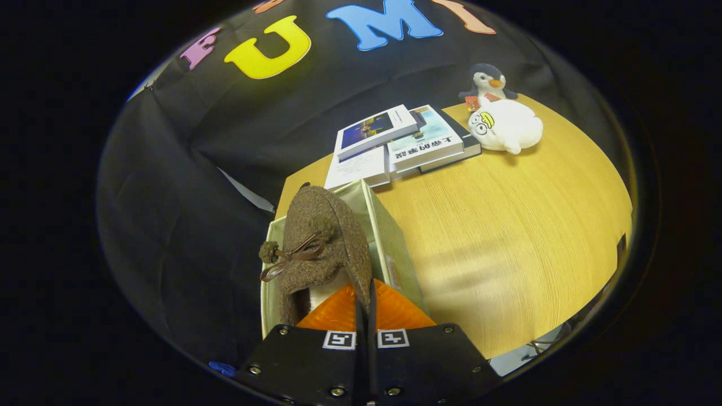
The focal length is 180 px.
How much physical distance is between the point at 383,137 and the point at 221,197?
2.665 feet

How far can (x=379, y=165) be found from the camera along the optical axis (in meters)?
0.402

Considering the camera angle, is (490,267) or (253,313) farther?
(253,313)

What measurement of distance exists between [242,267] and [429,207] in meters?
0.841

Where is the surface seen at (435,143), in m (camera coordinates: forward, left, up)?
(0.359, -0.150, 0.166)

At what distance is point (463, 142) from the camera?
36.4 cm

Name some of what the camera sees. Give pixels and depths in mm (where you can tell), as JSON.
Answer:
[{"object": "penguin", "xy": [488, 82]}, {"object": "light wooden table", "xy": [507, 225], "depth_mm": 262}]

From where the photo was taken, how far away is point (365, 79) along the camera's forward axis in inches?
20.31

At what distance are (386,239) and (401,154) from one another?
263 millimetres

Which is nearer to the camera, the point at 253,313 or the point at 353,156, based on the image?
the point at 353,156

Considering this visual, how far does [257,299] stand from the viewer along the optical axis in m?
0.674

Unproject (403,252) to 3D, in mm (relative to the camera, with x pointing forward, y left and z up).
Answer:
(278, -57, -75)

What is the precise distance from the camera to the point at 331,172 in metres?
0.477

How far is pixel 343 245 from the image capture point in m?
0.138

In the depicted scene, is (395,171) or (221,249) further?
(221,249)

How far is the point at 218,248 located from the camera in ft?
2.003

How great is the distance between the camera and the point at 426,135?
39.0cm

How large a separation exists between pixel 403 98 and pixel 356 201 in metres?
0.603
